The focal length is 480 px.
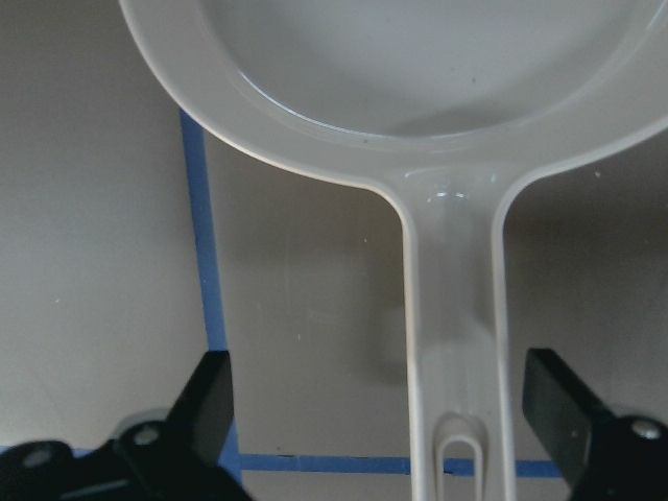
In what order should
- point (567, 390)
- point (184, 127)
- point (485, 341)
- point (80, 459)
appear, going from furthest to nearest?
point (184, 127) → point (485, 341) → point (567, 390) → point (80, 459)

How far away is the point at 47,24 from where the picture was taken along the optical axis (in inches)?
8.23

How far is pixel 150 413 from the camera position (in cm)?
22.6

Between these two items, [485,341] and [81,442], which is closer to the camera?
[485,341]

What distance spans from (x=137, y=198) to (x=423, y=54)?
140 millimetres

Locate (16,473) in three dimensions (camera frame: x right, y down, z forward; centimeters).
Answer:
(-6.0, 4.1, 8.8)

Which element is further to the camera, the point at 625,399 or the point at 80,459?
the point at 625,399

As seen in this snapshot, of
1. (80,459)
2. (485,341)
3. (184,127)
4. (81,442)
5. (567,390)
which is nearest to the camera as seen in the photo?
(80,459)

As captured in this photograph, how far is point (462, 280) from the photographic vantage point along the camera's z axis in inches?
6.58

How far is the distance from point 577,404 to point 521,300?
0.107 m

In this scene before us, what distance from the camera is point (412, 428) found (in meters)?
0.170

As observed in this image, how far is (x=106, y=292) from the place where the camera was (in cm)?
22.9

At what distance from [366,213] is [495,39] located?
84mm

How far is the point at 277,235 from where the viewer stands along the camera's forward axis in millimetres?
218

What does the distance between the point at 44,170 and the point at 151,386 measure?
11.3 cm

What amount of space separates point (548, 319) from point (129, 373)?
19.6 cm

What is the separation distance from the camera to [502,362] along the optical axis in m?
0.166

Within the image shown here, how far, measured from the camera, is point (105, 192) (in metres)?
0.222

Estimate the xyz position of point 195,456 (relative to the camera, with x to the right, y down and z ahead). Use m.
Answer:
(-0.027, 0.039, 0.091)

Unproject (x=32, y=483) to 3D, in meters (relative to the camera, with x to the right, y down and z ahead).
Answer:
(-0.055, 0.042, 0.086)

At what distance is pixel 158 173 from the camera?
21.8 cm

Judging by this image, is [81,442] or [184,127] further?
[81,442]
